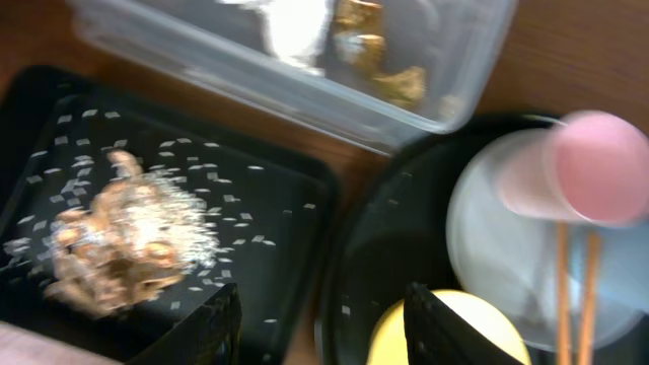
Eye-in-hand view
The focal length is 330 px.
### To centre the wooden chopstick seen at (586, 333), which direction would be counterproductive to pan, right or left?
[1] right
[2] left
[2] left

### After the wrist spins the camera 360 degrees about its viewing axis, where does the shallow black tray seen at (51, 96) appear, right or left?
[1] right
[2] left
[2] left

